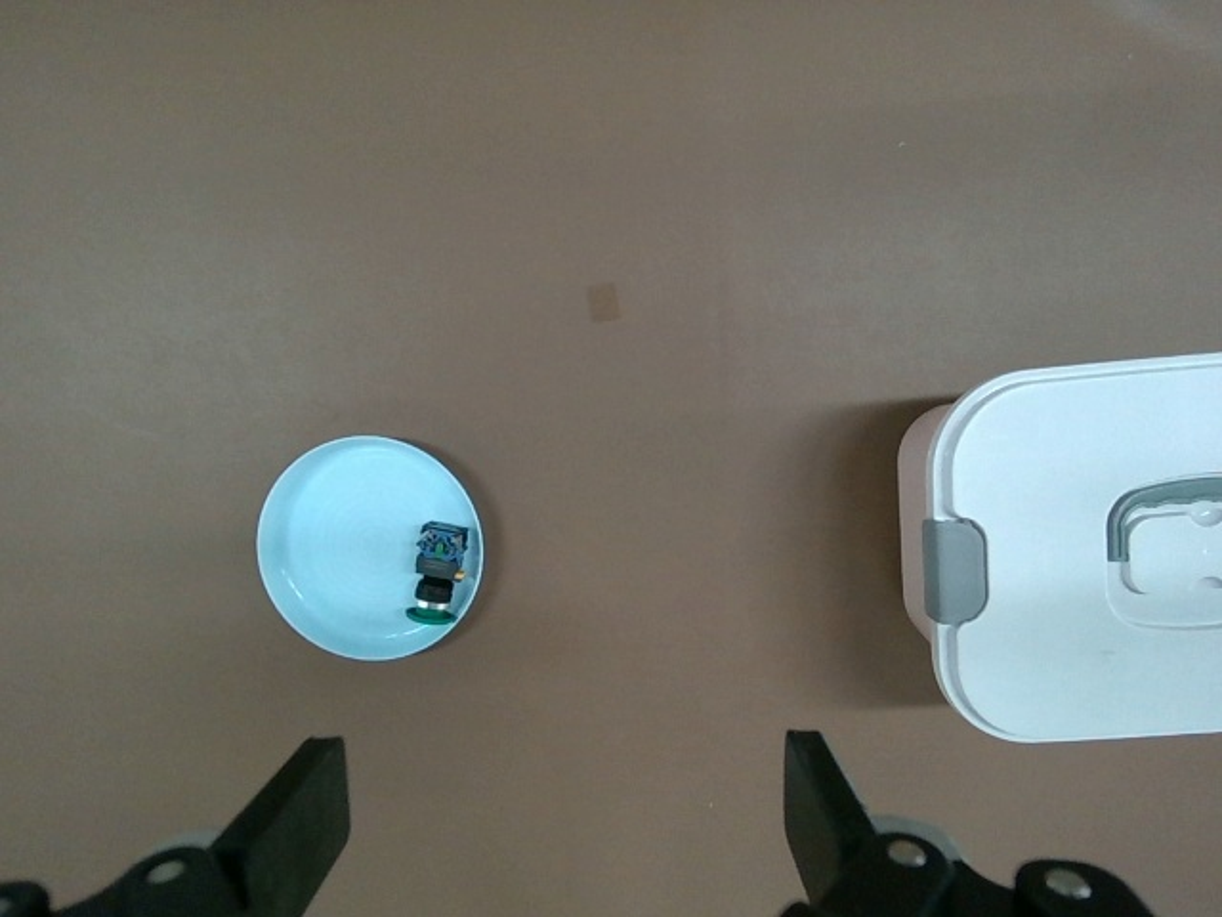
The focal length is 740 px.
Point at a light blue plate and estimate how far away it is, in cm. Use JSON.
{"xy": [346, 511], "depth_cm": 61.0}
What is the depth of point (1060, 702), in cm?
46.2
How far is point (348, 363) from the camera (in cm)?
60.1
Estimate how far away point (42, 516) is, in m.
0.616
